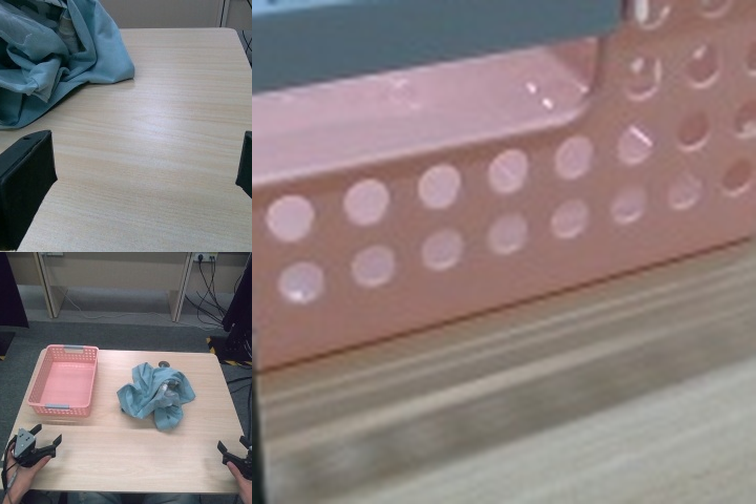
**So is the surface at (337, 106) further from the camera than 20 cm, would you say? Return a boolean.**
true

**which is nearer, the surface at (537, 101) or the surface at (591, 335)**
the surface at (591, 335)

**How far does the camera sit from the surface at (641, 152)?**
around 20.1 cm

